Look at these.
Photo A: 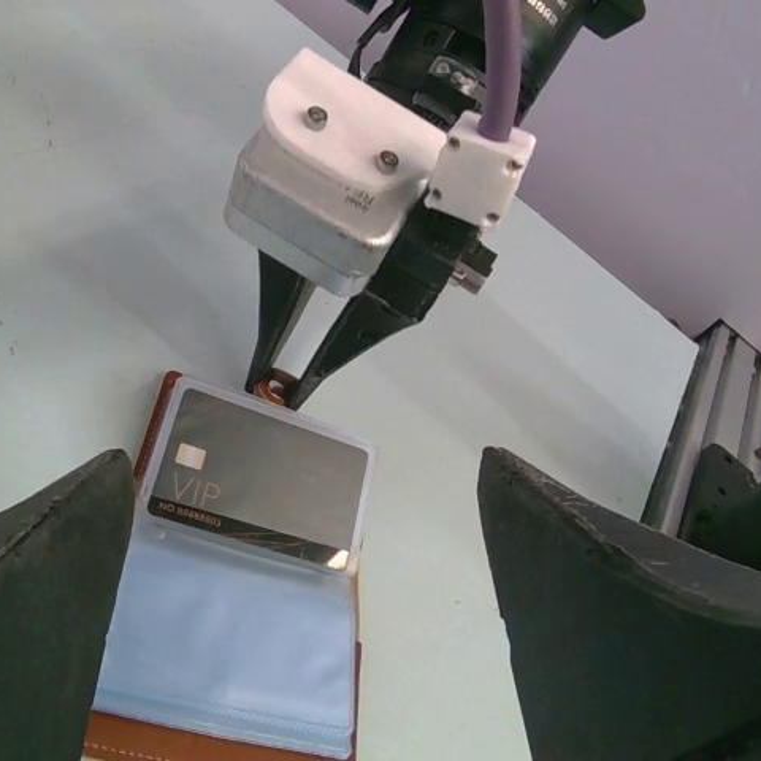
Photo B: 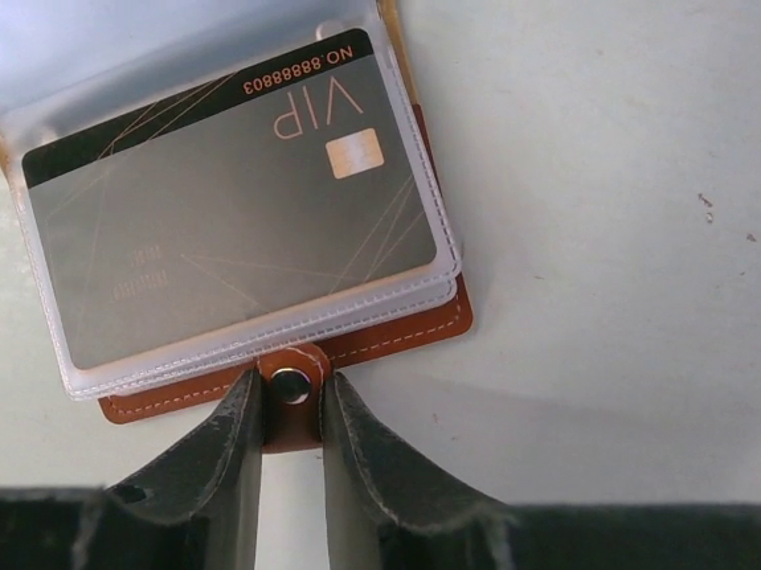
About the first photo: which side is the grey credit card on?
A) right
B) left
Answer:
B
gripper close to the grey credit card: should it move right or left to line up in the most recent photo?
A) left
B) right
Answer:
A
